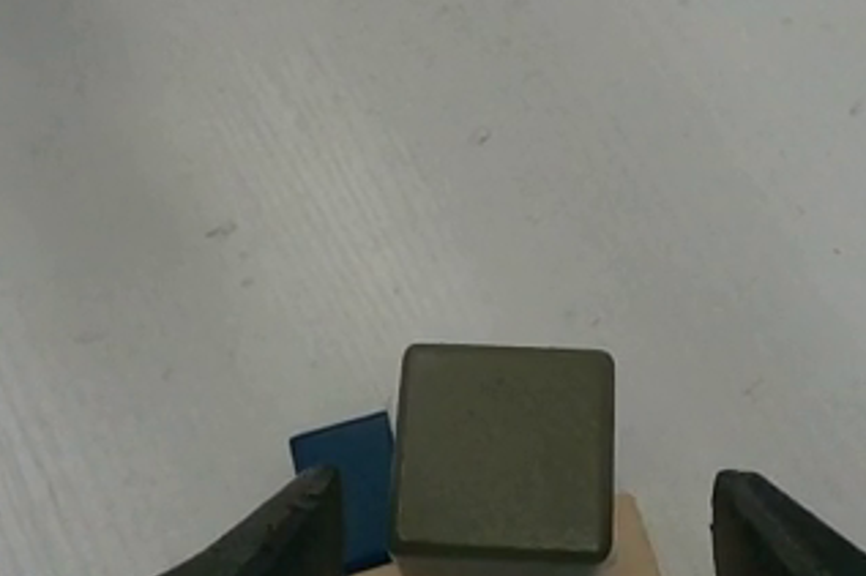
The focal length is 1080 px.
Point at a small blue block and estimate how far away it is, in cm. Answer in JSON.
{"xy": [367, 465], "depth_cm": 21.3}
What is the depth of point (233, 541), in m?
0.111
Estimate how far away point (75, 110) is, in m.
0.254
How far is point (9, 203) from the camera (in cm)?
24.4
